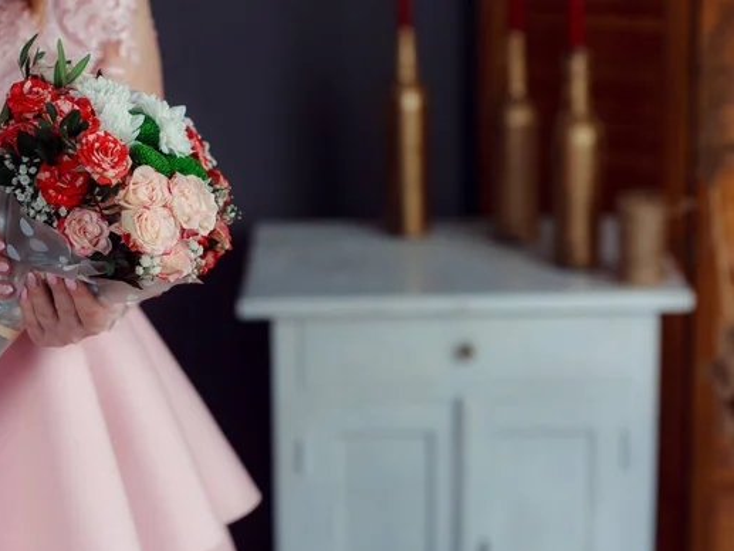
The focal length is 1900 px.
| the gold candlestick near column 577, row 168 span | 0.30 meters. |
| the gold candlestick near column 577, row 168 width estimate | 0.06 meters. |
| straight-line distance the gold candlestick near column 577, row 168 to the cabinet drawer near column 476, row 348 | 0.30 meters. |
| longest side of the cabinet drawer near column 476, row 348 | 0.47 meters. |
